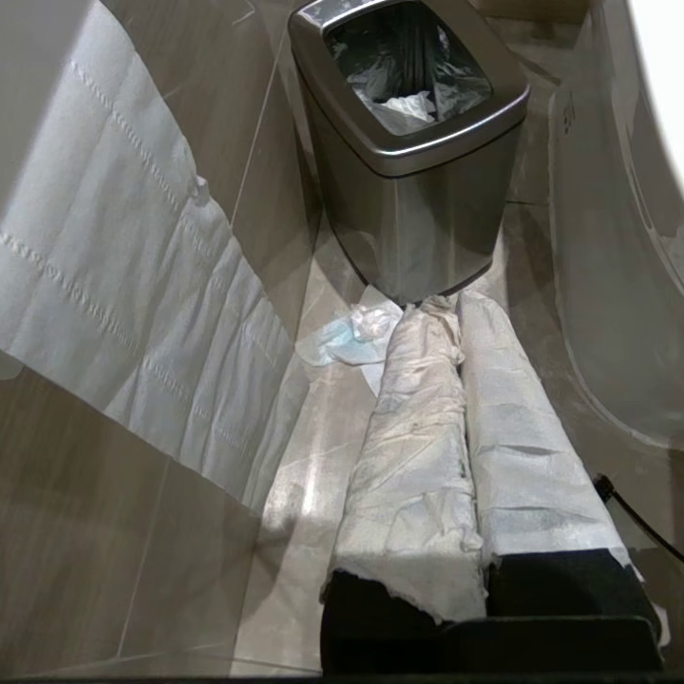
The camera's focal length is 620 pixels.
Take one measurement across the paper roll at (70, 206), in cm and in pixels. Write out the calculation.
Real size ≈ 10.9 cm
Edge pixels: (4, 377), (132, 47)
Size in pixels = √((132 - 4)² + (377 - 47)²) = 354 px
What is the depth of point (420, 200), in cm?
62.4
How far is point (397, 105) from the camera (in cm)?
71.2
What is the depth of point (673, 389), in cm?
56.1
